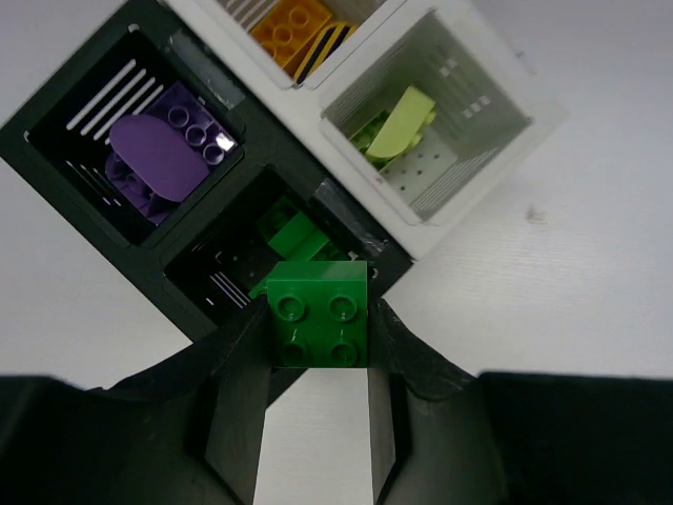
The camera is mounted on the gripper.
1. Does pixel column 209, row 438 appear deeper in the image than pixel column 660, row 202?
No
2. Does pixel column 314, row 219 appear deeper in the image than pixel column 255, row 121?
Yes
3. Check: pixel column 59, row 224 nearer than 20 cm to camera?
No
4. What distance separates pixel column 59, row 224 from pixel column 629, row 322?
Between pixel column 59, row 224 and pixel column 629, row 322, the distance is 47.6 cm.
